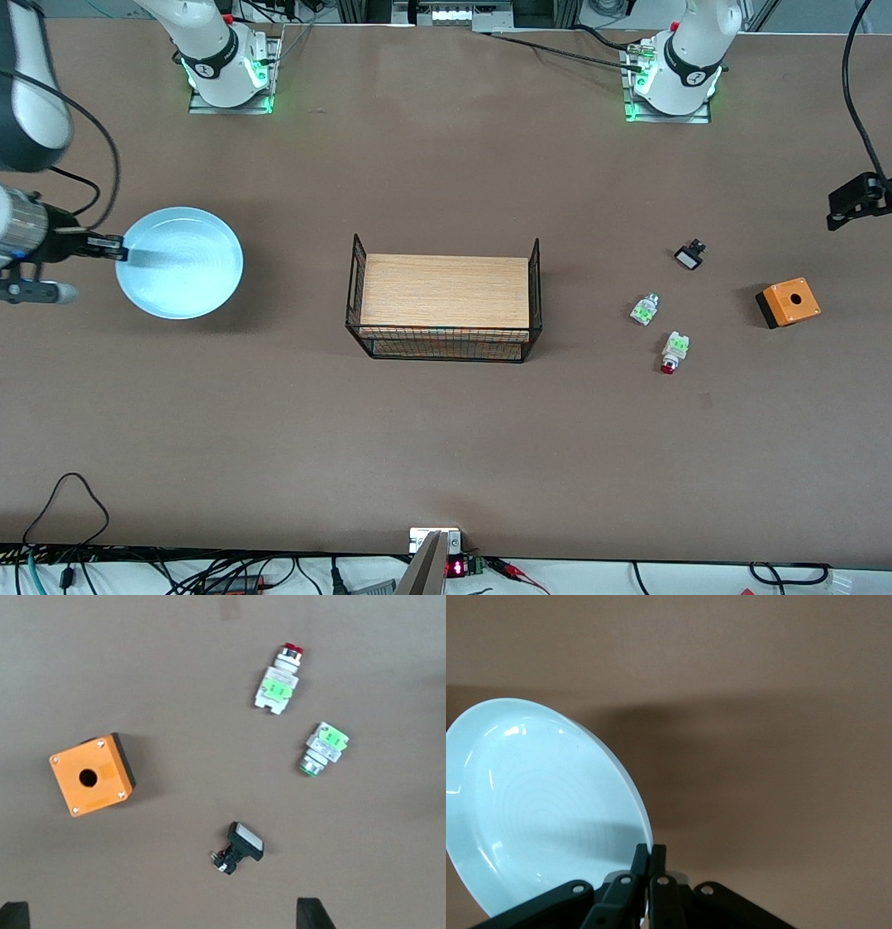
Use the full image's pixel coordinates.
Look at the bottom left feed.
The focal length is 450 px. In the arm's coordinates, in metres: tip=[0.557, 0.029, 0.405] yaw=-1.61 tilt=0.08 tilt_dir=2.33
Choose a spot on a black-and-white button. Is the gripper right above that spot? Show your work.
Black-and-white button: pixel (241, 847)
Where the gripper would land: (204, 741)
Offset right in the picture ≈ 0.044 m
Offset up in the picture ≈ -0.128 m
Picture right, in the arm's axes = (cos(yaw), sin(yaw)) = (cos(-1.61), sin(-1.61)) = (-0.039, -0.999)
Picture up, in the arm's axes = (-sin(yaw), cos(yaw)) = (0.999, -0.039)
Move = offset right * picture right + offset up * picture up = 0.044 * (-0.039, -0.999) + (-0.128) * (0.999, -0.039) = (-0.130, -0.039) m
New position = tip + move = (0.557, 0.029) + (-0.130, -0.039) = (0.427, -0.010) m
Distance to move = sqrt((-0.130)^2 + (-0.039)^2) = 0.136 m
Lined up (within 0.02 m)? 0.136 >= 0.02, so no
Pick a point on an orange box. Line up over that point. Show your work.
Orange box: pixel (90, 775)
Where the gripper would land: (204, 741)
Offset right in the picture ≈ -0.133 m
Offset up in the picture ≈ -0.031 m
Picture right, in the arm's axes = (cos(yaw), sin(yaw)) = (cos(-1.61), sin(-1.61)) = (-0.039, -0.999)
Picture up, in the arm's axes = (-sin(yaw), cos(yaw)) = (0.999, -0.039)
Move = offset right * picture right + offset up * picture up = -0.133 * (-0.039, -0.999) + (-0.031) * (0.999, -0.039) = (-0.026, 0.134) m
New position = tip + move = (0.557, 0.029) + (-0.026, 0.134) = (0.531, 0.163) m
Distance to move = sqrt((-0.026)^2 + 0.134^2) = 0.136 m
Lined up before moving (within 0.02 m)? 0.136 >= 0.02, so no
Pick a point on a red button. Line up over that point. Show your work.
Red button: pixel (282, 676)
Where the gripper would land: (204, 741)
Offset right in the picture ≈ 0.094 m
Offset up in the picture ≈ 0.078 m
Picture right, in the arm's axes = (cos(yaw), sin(yaw)) = (cos(-1.61), sin(-1.61)) = (-0.039, -0.999)
Picture up, in the arm's axes = (-sin(yaw), cos(yaw)) = (0.999, -0.039)
Move = offset right * picture right + offset up * picture up = 0.094 * (-0.039, -0.999) + 0.078 * (0.999, -0.039) = (0.074, -0.097) m
New position = tip + move = (0.557, 0.029) + (0.074, -0.097) = (0.631, -0.068) m
Distance to move = sqrt(0.074^2 + (-0.097)^2) = 0.122 m
Lined up before moving (within 0.02 m)? 0.122 >= 0.02, so no
